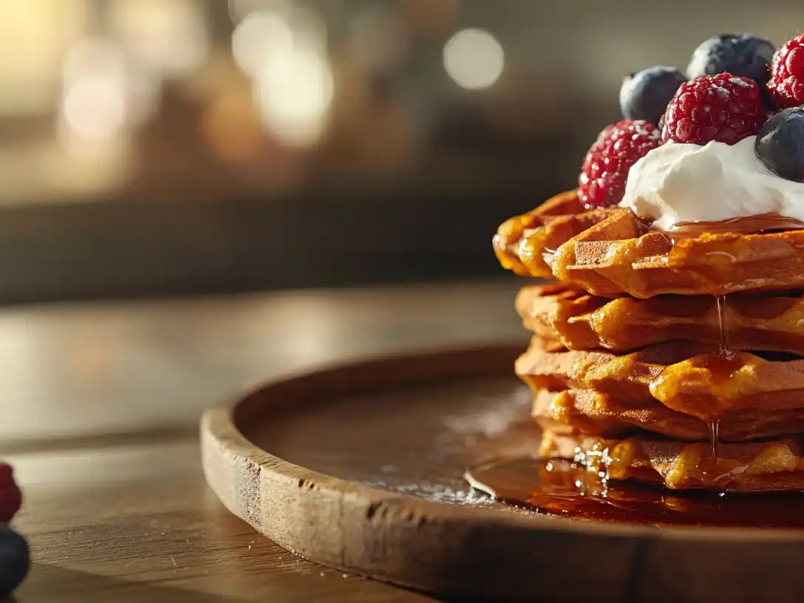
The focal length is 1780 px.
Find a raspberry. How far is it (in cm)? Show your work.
Pixel: (714, 110)
Opposite edges: (662, 120), (761, 101)
Apparent size = √((761 − 662)² + (120 − 101)²) = 101 px
Real size ≈ 2.0 cm
Depth = focal length × real size / apparent size = 1780 × 2.0 / 101 = 35.2 cm
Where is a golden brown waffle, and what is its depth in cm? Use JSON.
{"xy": [752, 318], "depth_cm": 34.8}
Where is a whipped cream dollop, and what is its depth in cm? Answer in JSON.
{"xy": [727, 188], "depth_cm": 34.8}
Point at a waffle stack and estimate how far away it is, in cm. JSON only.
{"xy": [761, 341], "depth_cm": 35.0}
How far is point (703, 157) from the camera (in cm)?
35.2
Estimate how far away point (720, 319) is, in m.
0.346
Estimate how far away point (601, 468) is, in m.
0.370
